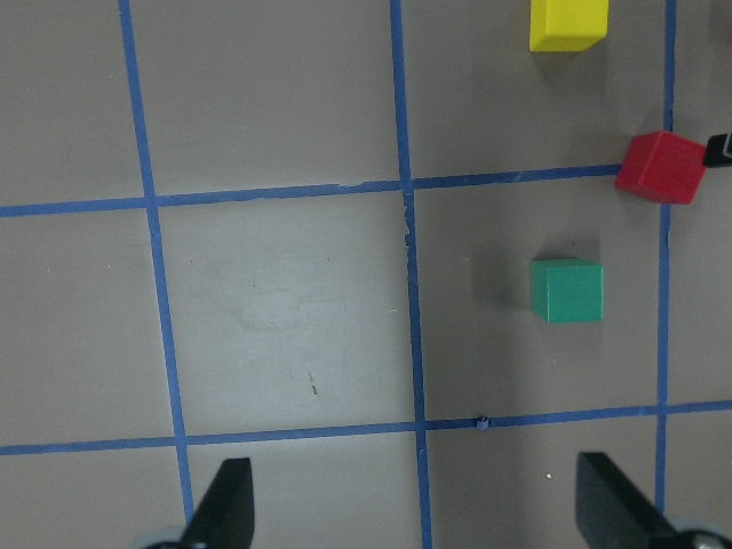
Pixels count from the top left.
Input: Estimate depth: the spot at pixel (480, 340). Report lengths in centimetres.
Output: It's roughly 51.5cm from the lens.
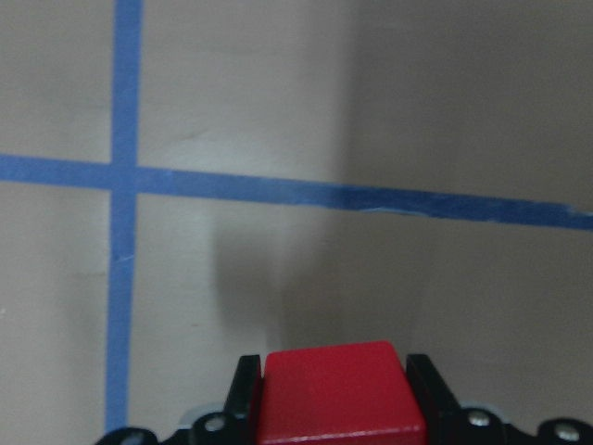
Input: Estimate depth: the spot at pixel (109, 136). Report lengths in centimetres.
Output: It's roughly 16.1cm from the lens.
